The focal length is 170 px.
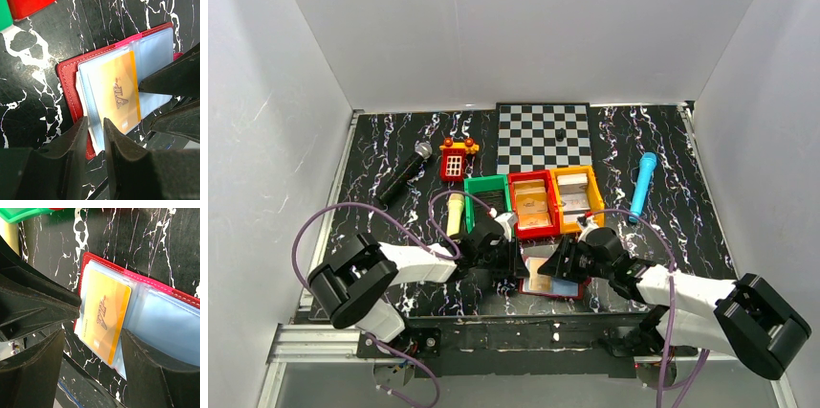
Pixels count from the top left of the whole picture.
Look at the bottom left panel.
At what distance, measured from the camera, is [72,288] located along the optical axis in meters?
0.212

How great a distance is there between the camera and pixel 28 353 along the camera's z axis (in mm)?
88

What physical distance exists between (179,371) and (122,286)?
0.098 metres

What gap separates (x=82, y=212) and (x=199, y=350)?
0.527ft

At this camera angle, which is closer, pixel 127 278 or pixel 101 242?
pixel 127 278

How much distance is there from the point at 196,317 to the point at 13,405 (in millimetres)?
107

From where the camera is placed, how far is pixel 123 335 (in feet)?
0.458

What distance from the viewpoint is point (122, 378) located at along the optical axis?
182mm

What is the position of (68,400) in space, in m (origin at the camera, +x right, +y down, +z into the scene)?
(-0.056, 0.167, 0.298)

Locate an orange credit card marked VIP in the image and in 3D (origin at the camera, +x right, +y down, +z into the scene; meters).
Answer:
[105, 311], at (0.005, 0.003, 0.162)

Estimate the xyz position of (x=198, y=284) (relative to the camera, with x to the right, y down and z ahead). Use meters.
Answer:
(0.064, -0.015, 0.111)

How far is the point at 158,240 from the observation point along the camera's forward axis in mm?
123

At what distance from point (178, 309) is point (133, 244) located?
0.063 metres

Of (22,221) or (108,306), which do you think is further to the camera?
(22,221)

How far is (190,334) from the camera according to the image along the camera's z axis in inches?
4.32

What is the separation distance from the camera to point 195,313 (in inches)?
4.18

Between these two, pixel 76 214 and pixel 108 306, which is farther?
pixel 76 214

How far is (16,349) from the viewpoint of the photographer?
48.9 cm
